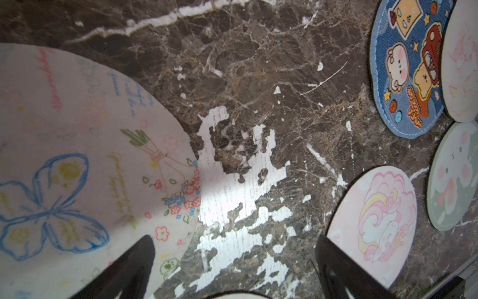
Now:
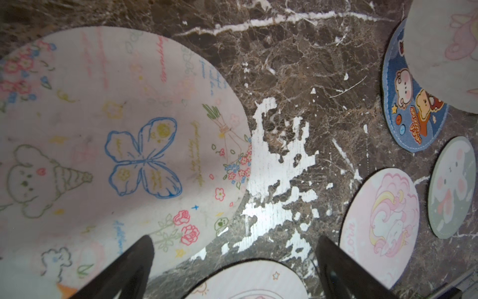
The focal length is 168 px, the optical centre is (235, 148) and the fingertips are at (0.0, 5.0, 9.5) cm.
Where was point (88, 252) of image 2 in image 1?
out of view
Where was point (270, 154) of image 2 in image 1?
[227, 174]
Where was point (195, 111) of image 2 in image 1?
[111, 140]
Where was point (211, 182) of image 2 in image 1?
[148, 221]
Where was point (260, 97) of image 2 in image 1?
[204, 108]
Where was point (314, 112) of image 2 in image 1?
[280, 115]
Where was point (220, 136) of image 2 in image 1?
[153, 166]
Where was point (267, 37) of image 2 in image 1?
[205, 28]
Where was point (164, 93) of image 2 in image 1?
[62, 123]
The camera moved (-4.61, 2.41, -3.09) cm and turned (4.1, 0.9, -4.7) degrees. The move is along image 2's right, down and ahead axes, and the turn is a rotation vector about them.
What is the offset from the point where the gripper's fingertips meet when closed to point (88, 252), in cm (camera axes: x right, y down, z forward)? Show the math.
Match in image 1: out of view, so can't triangulate
Estimated depth ≈ 11.5 cm
Right of the camera ≈ -10.1 cm
Down from the camera ≈ 6.7 cm
Offset = (right, down, depth) - fingertips = (-10.1, 6.7, 11.5) - (0.0, 5.0, 9.5) = (-10.1, 1.7, 2.0) cm
Between the fingers? no
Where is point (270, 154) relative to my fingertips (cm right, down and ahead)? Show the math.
Match in image 1: (227, 174)
Lens distortion: small
Corrected for the turn = (227, 174) rotated by (-4.1, -0.9, 4.7) degrees = (222, 186)
Parallax in x = 222 - 270 = -48 px
Pixels from centre = 222 - 235 = -13 px
Depth = (focal length · move right - pixels from centre · move ahead) / parallax = (168 · (-4.61) - (-13) · (-3.09)) / (-48) = (-774.48 - 40.17) / (-48) = -814.65 / (-48) = 17.0 cm
Right of the camera = (x - centre x) · depth / focal length = (270 - 235) · 17.0 / 168 = 3.5 cm
Down from the camera = (y - centre y) · depth / focal length = (154 - 148) · 17.0 / 168 = 0.6 cm
Offset = (right, down, depth) - fingertips = (3.5, 0.6, 17.0) - (0.0, 5.0, 9.5) = (3.5, -4.4, 7.5) cm
Between the fingers? no
